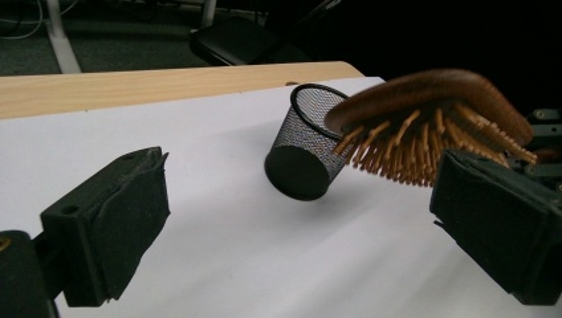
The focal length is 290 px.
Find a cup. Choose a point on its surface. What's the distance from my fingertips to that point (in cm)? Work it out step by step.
Where the fingertips would meet: pixel (306, 164), depth ≈ 11.2 cm
Cup: pixel (305, 150), depth ≈ 28.2 cm
Ahead = object depth − fingertip depth = 28.2 − 11.2 = 17.0 cm
Right of the fingertips ≈ 1.4 cm
Down from the fingertips ≈ -1.1 cm
Straight-line distance = √(ahead² + right² + down²) = √(17.0² + 1.4² + (-1.1)²) = 17.1 cm
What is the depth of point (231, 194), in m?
0.299
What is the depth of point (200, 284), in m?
0.229
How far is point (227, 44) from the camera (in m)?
1.024
